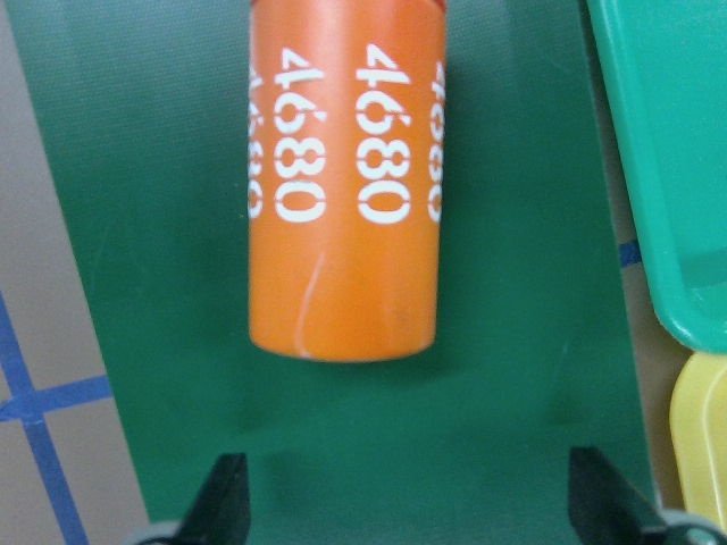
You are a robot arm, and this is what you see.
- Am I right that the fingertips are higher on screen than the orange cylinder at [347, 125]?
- No.
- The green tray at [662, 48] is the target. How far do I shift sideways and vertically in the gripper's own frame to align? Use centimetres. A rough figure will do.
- 10 centimetres right; 14 centimetres up.
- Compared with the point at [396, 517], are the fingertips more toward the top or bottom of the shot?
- Top.
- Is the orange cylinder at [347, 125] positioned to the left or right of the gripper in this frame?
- Left.
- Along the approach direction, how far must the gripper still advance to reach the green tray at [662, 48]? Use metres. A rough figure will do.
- 0.06 metres.
